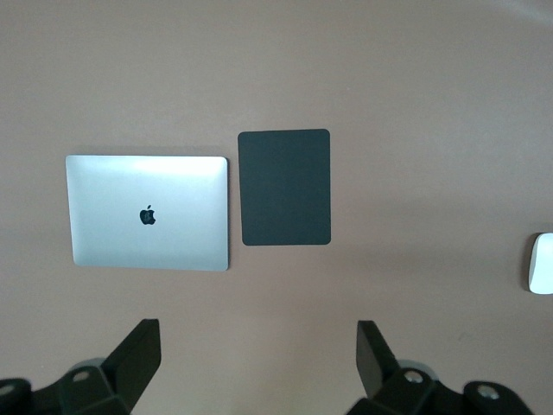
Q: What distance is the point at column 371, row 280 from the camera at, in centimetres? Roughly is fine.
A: around 63cm
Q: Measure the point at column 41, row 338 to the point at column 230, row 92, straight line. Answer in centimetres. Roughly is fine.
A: around 63cm
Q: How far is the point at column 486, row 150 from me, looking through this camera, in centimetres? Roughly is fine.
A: around 58cm
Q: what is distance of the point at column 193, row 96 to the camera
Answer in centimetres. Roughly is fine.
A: around 60cm
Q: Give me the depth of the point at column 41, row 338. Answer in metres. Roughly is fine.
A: around 0.68m
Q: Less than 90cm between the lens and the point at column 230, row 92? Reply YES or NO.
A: YES
